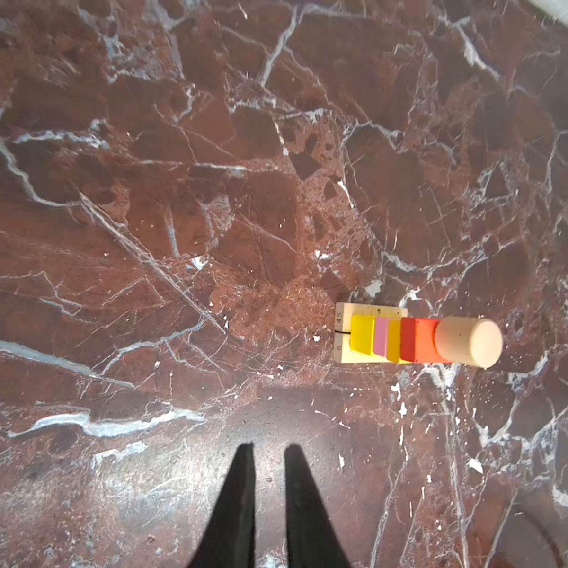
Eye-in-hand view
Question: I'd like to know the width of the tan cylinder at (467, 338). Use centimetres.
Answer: about 2.8 cm

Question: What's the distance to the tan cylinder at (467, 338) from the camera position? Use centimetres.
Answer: about 20.5 cm

